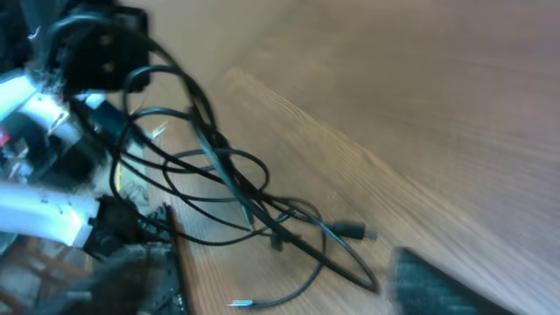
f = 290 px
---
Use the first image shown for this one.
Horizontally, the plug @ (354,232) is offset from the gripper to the right.
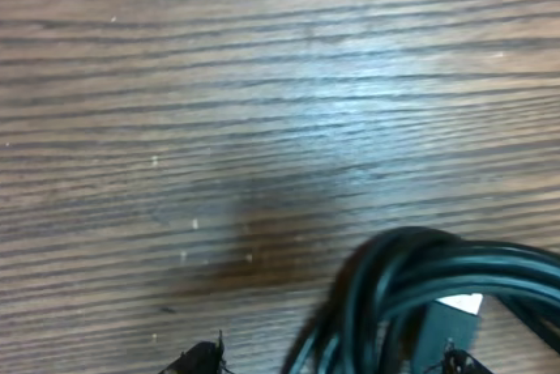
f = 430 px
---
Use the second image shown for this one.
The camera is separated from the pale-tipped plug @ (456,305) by 0.126 metres.
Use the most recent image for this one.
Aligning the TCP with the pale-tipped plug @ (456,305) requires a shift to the right.
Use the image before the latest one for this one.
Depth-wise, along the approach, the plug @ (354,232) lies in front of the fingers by 0.230 metres.
